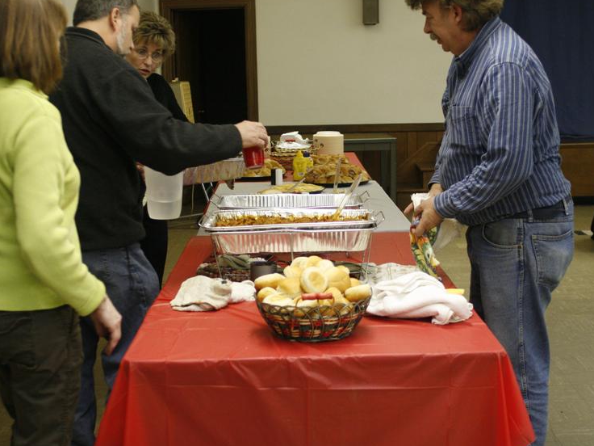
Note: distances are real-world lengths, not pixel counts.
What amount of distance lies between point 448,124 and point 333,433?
0.98 m

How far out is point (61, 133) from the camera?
155 centimetres

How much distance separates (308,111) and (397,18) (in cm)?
122

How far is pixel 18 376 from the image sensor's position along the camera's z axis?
166 centimetres

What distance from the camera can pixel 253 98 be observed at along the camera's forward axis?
26.4 feet

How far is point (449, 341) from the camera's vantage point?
174 cm

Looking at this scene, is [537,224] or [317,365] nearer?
[317,365]

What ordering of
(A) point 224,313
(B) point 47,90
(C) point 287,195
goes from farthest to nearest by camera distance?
(C) point 287,195 → (A) point 224,313 → (B) point 47,90

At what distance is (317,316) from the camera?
1683mm

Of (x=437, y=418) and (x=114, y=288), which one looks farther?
(x=114, y=288)

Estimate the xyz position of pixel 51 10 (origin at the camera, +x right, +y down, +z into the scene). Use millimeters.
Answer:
(-463, -400, 1557)

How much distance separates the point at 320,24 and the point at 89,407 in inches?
239

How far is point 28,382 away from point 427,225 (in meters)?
1.09

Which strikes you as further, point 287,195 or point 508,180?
point 287,195

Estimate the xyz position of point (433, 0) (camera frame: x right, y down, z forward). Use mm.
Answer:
(357, -580, 2136)

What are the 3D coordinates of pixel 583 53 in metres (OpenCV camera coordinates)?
(2.74, -1.62, 7.82)

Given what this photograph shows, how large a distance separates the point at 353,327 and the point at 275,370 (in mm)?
193

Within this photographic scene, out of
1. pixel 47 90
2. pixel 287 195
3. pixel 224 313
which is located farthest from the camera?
pixel 287 195

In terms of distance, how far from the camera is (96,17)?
6.94ft

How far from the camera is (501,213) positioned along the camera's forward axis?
2.15 meters

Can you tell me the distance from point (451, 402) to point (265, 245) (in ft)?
2.48

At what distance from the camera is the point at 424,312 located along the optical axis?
1.85 m

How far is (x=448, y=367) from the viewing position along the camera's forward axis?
5.51 feet
